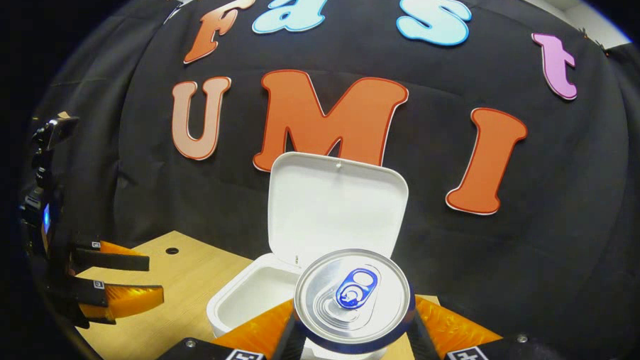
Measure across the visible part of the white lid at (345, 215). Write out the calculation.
True span: about 18.9 cm
Endpoints: (269, 205), (400, 223)
Apparent span = sqrt((400 - 269)^2 + (223 - 205)^2) = 132 px
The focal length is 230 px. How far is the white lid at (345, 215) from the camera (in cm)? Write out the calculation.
Distance = focal length * true span / apparent span = 230 * 18.9 / 132 = 32.9 cm
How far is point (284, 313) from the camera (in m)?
0.118
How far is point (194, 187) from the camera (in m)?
0.650
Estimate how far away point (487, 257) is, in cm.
56.4
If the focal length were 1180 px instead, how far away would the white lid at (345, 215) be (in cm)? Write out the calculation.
Distance = focal length * true span / apparent span = 1180 * 18.9 / 132 = 169.0 cm
